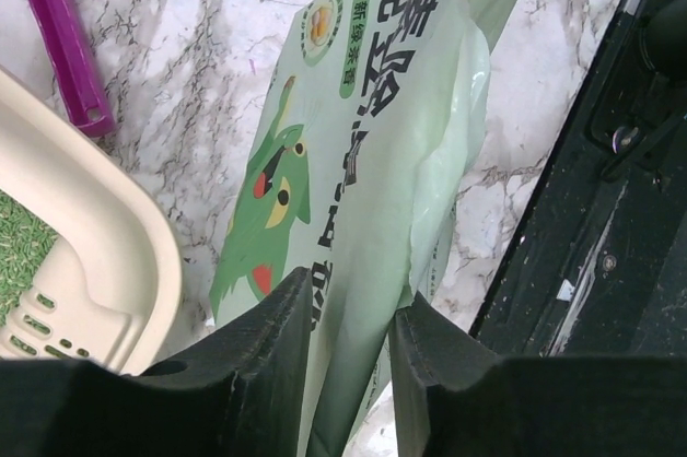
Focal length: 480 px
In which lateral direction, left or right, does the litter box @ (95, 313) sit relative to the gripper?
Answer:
Left.
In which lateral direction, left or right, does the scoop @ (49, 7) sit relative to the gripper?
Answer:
Left.
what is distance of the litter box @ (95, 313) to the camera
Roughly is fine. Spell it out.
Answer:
Two hundred thirty-three millimetres.
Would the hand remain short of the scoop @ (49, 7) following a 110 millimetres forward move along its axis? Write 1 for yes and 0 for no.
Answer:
1
